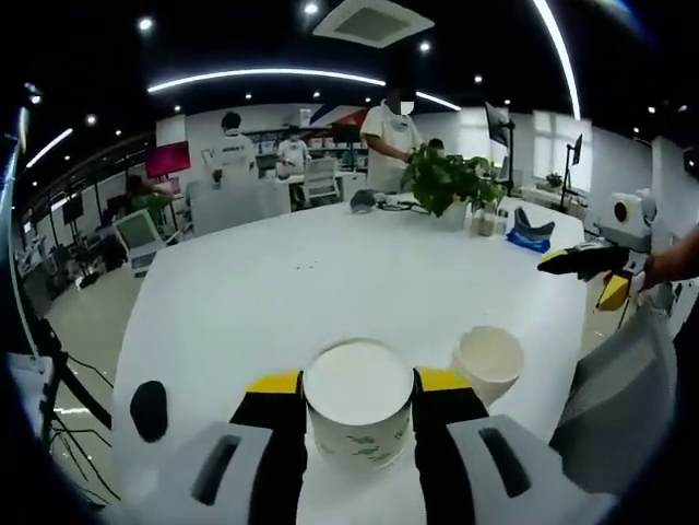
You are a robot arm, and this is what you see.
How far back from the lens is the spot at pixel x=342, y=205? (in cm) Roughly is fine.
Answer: 124cm
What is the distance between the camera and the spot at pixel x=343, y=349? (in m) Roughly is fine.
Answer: 0.11m
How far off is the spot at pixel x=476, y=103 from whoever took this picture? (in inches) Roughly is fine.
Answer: 163in
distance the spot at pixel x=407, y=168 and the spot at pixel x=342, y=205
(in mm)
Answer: 503mm
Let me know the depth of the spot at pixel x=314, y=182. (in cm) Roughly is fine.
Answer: 295cm
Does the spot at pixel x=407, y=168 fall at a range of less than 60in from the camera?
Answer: Yes
